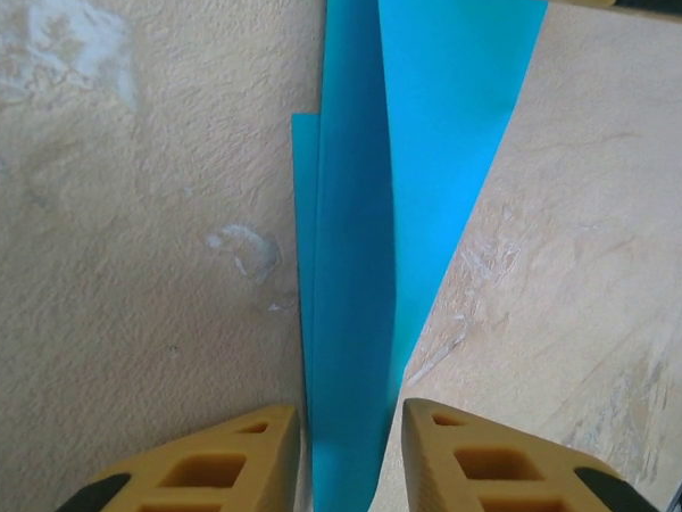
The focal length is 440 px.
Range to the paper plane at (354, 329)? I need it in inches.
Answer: about 3.8in
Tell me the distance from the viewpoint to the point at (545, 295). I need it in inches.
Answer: about 6.0in
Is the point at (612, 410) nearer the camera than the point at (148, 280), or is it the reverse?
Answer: the point at (148, 280)
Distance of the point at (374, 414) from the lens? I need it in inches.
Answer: about 4.0in
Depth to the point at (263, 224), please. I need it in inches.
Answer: about 3.4in
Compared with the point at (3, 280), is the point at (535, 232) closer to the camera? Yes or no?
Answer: no
